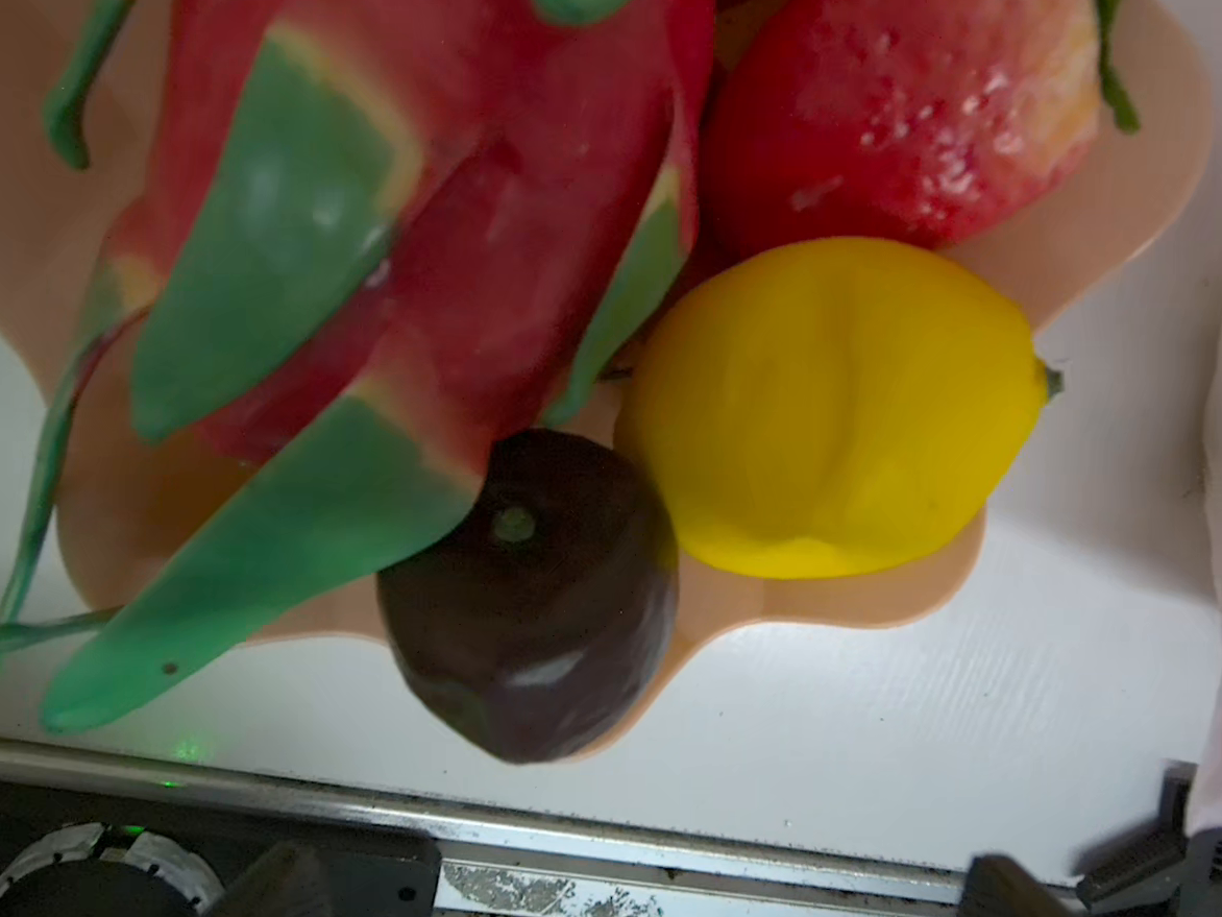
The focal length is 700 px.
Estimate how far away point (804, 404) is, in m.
0.124
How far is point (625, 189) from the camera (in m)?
0.108
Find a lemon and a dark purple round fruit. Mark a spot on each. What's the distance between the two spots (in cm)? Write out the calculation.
Lemon: at (837, 397), depth ≈ 12.2 cm
Dark purple round fruit: at (532, 606), depth ≈ 12.0 cm
Difference across the image ≈ 6.3 cm
Depth difference = 12.2 - 12.0 = 0.2 cm
Straight-line distance = √(difference across the image² + depth difference²) = √(6.3² + 0.2²) = 6.3 cm
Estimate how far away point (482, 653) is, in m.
0.118
